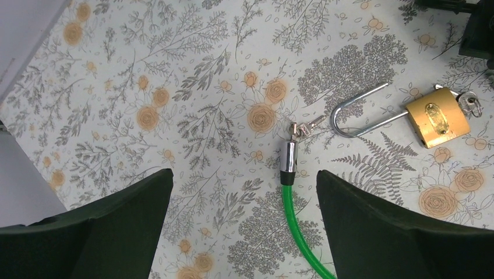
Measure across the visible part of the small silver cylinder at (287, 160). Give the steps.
True size ≈ 4.0 cm
Edges: (287, 172), (289, 140)
Apparent size = √((289 − 287)² + (172 − 140)²) = 32 px
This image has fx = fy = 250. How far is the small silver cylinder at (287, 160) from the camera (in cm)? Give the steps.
Distance from the camera = focal length × true size ÷ apparent size = 250 × 4.0 ÷ 32 = 31.2 cm
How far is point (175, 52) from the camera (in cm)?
37.1
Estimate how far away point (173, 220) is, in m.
0.39
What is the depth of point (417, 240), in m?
0.06
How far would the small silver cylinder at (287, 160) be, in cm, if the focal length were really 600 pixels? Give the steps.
Distance from the camera = focal length × true size ÷ apparent size = 600 × 4.0 ÷ 32 = 75.0 cm
